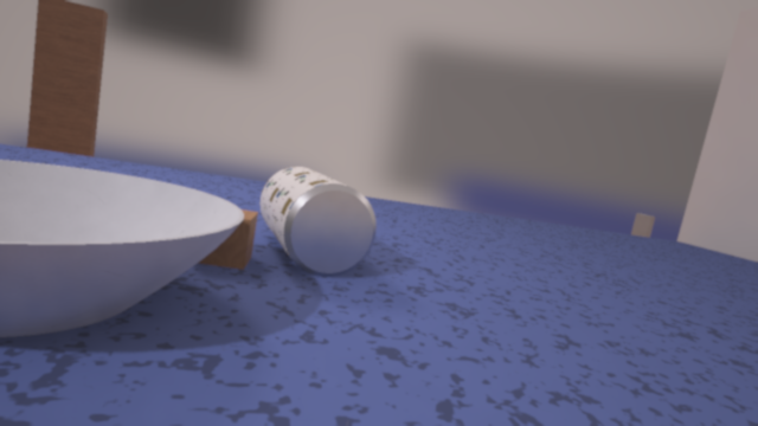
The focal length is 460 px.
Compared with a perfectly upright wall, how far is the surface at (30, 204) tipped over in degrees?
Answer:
43 degrees
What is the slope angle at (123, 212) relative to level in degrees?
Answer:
47 degrees
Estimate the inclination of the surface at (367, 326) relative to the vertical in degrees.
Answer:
90 degrees
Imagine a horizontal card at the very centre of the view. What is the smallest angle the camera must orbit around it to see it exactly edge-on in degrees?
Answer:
8 degrees
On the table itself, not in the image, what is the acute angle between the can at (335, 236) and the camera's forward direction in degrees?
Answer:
24 degrees
